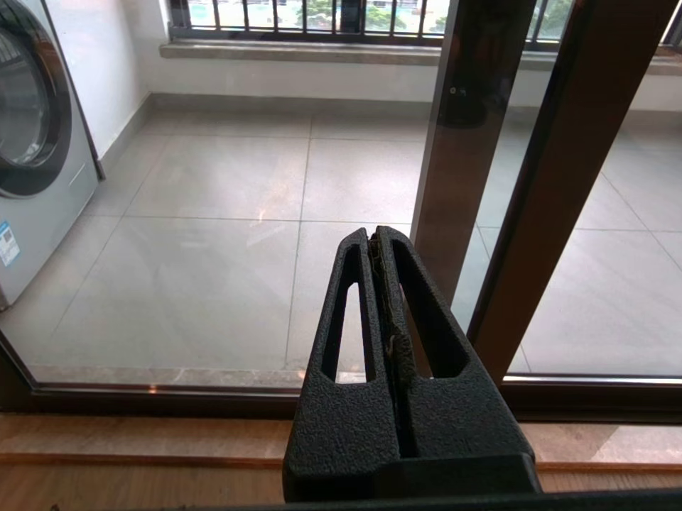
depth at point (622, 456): 97 centimeters
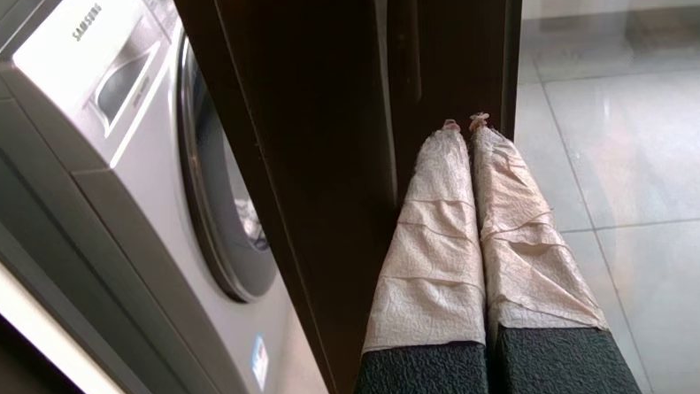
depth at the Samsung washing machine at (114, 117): 55 centimeters
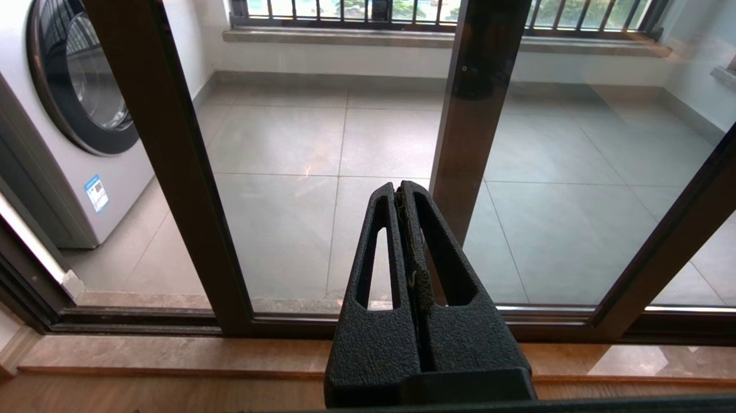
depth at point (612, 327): 89 centimeters
